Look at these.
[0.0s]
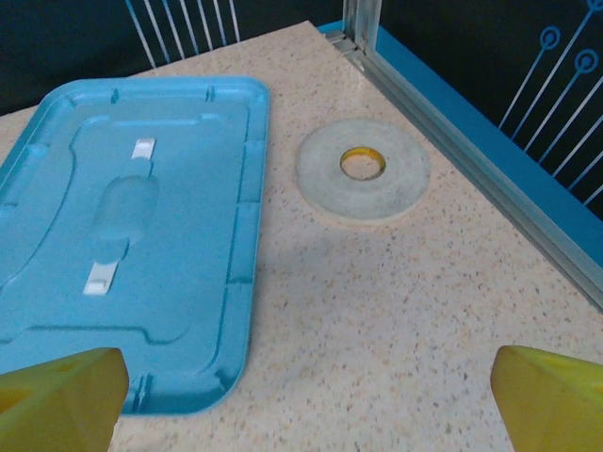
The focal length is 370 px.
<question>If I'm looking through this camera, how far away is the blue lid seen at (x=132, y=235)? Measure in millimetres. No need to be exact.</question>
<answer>307 millimeters</answer>
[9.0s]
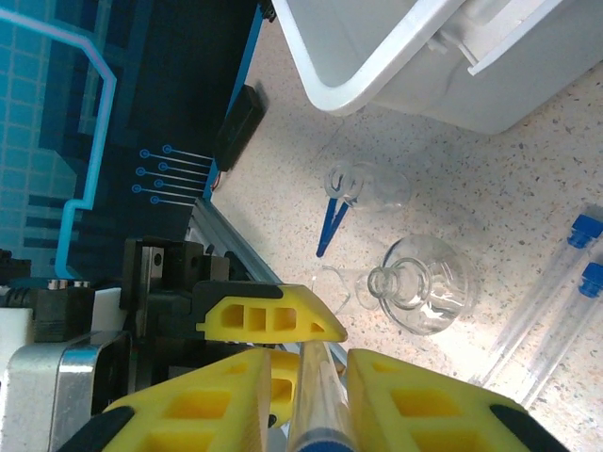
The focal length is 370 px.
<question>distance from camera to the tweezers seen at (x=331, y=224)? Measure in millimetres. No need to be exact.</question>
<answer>441 millimeters</answer>
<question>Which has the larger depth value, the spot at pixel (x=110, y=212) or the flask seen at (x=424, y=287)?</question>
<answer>the spot at pixel (x=110, y=212)</answer>
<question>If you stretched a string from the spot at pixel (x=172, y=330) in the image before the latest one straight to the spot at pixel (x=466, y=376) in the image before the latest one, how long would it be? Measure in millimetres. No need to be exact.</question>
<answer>205 millimeters</answer>
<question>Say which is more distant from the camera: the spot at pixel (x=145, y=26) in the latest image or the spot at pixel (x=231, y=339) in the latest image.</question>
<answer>the spot at pixel (x=145, y=26) in the latest image</answer>
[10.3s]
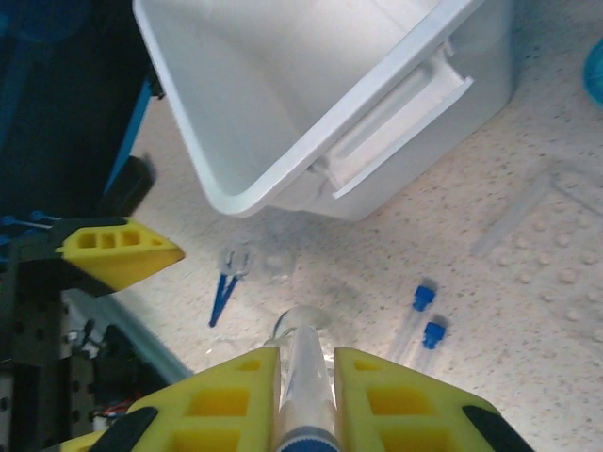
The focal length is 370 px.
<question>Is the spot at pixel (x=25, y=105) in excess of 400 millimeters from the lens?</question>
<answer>yes</answer>
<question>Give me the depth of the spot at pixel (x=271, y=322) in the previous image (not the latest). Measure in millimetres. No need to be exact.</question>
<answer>162 millimeters</answer>
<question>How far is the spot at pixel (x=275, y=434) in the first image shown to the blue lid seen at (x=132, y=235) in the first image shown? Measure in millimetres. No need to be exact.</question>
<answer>192 millimeters</answer>
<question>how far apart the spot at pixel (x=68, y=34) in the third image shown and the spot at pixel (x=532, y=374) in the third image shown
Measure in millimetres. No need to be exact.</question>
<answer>780 millimeters</answer>
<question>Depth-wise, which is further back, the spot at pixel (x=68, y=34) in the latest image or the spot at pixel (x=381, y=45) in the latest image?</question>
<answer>the spot at pixel (x=68, y=34) in the latest image</answer>
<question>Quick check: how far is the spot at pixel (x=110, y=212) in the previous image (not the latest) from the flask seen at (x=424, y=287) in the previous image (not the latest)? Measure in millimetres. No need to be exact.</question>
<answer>655 millimeters</answer>
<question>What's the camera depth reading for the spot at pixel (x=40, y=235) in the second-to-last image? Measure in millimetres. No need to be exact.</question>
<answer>674 millimeters</answer>
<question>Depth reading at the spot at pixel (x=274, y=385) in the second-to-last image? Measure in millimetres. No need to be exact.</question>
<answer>163 millimeters</answer>
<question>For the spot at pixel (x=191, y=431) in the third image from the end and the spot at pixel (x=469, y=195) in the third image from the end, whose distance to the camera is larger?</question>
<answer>the spot at pixel (x=469, y=195) in the third image from the end</answer>
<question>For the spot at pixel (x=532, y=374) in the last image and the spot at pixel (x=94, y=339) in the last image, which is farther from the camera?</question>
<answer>the spot at pixel (x=94, y=339) in the last image</answer>
